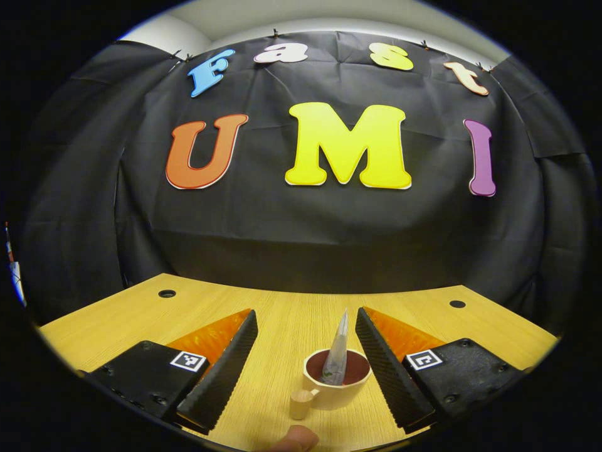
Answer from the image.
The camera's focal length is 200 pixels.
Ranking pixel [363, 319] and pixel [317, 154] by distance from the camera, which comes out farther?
pixel [317, 154]

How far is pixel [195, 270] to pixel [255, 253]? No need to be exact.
23 centimetres

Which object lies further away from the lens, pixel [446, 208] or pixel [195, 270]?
pixel [195, 270]

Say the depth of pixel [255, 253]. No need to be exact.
52 centimetres

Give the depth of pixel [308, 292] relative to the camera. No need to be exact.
53 centimetres

